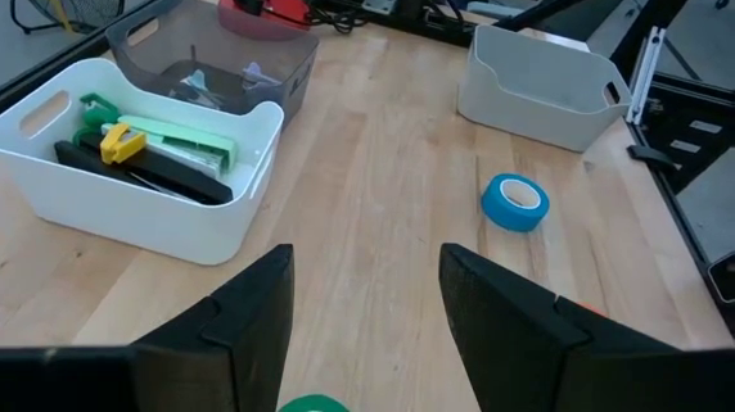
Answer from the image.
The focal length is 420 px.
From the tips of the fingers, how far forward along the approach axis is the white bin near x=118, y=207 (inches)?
7.0 inches

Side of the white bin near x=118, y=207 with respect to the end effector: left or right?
Left

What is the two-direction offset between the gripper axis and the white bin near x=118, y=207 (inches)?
Left by 6.3 inches, down by 2.4 inches

